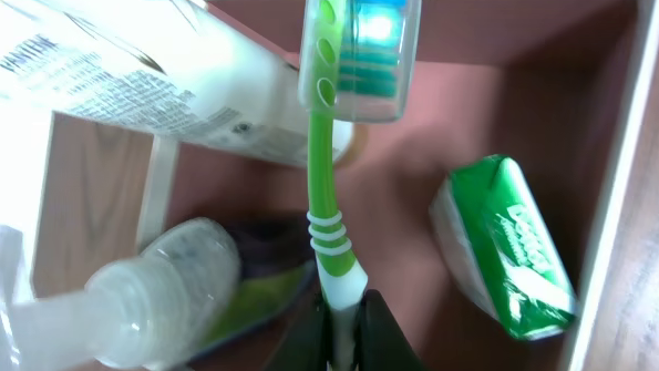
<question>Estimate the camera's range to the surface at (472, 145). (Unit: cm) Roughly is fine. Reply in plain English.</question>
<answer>I'd say 20 cm.</answer>
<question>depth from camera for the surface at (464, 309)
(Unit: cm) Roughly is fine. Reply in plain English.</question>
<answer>Around 20 cm.</answer>
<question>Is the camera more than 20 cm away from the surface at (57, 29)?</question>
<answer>nope</answer>
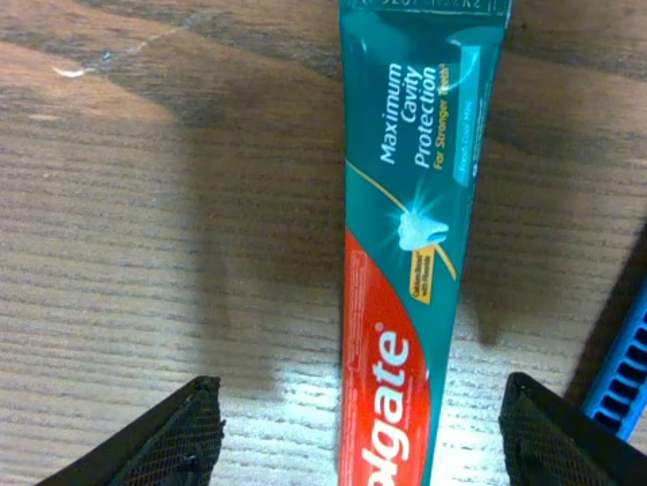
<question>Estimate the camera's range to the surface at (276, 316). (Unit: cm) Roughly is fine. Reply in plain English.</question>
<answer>I'd say 11 cm.</answer>
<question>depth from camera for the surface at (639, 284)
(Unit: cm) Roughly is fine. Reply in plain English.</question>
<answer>Around 10 cm.</answer>
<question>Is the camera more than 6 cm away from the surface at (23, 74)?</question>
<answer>yep</answer>
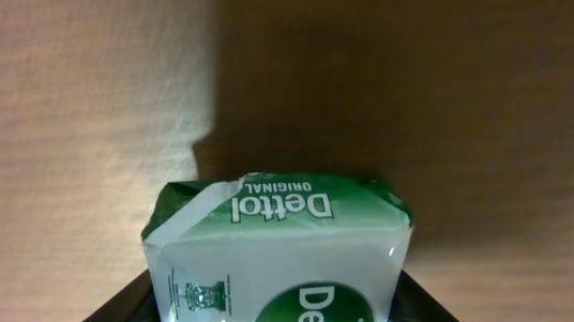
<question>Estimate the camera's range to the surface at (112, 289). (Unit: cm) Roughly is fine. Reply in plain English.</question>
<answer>I'd say 12 cm.</answer>
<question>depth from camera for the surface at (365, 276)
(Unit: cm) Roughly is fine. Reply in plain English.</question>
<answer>Around 7 cm.</answer>
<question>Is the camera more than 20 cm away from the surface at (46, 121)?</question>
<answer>nope</answer>
